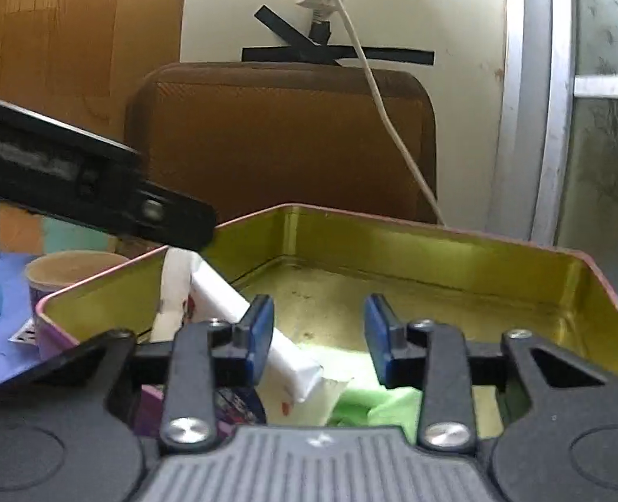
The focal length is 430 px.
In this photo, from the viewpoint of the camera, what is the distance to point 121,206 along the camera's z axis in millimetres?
107

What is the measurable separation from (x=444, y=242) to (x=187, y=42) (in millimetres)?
371

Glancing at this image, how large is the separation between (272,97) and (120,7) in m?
0.231

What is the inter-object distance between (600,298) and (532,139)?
0.939 feet

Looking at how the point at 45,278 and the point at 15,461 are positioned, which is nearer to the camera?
the point at 15,461

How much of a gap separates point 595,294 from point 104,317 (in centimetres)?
35.0

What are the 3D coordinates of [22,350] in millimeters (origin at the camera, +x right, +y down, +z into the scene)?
(-205, 78, 264)

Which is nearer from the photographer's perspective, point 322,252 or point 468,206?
point 322,252

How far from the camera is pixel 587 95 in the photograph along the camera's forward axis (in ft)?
1.324

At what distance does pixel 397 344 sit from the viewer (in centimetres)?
10.3

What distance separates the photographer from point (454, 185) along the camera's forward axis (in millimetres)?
550

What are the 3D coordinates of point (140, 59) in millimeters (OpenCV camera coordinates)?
(-208, -228, 471)

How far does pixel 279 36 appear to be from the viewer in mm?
476

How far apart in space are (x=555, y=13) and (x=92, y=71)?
58.9 cm

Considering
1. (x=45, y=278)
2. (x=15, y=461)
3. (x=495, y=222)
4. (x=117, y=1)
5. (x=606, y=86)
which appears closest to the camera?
(x=15, y=461)

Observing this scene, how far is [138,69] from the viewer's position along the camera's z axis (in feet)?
1.558

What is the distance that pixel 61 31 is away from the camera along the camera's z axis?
448 millimetres

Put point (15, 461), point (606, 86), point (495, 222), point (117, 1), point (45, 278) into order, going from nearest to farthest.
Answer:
point (15, 461)
point (45, 278)
point (606, 86)
point (117, 1)
point (495, 222)

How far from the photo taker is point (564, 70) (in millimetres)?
431

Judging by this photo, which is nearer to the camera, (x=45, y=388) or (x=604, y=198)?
(x=45, y=388)

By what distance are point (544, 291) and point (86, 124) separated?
553mm

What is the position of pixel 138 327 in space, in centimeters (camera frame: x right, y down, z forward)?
(-11.7, 5.5, 28.7)

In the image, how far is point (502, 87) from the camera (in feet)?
1.684
